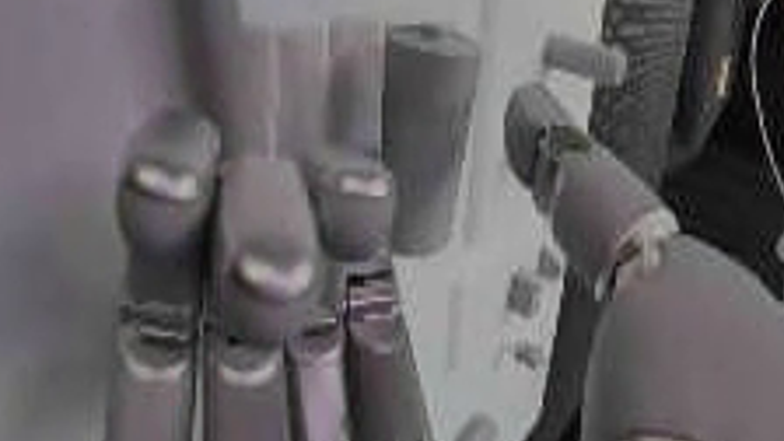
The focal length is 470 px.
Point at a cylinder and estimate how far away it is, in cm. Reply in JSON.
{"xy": [428, 71], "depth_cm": 14.6}
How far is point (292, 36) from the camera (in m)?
0.131
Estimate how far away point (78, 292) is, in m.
0.099
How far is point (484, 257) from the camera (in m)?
0.257
